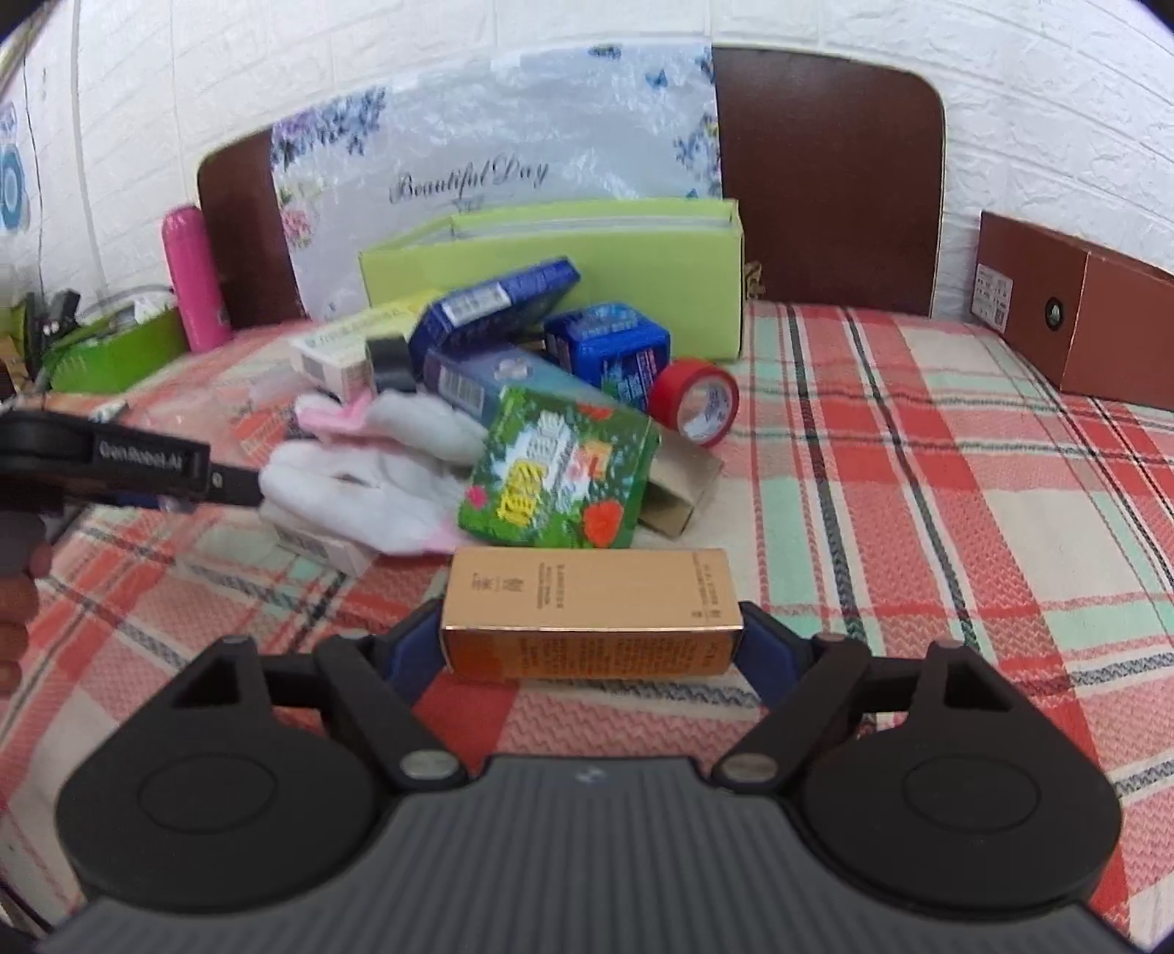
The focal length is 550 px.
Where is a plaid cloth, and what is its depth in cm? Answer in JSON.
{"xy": [910, 488], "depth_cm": 23.4}
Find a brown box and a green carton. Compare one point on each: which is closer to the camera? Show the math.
Brown box: at (523, 614), depth: about 12.0 cm
Green carton: at (560, 475), depth: about 20.1 cm
Depths: 12.0 < 20.1
Closer to the camera: brown box
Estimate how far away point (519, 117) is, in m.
0.415
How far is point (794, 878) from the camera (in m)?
0.038
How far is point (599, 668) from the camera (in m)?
0.124
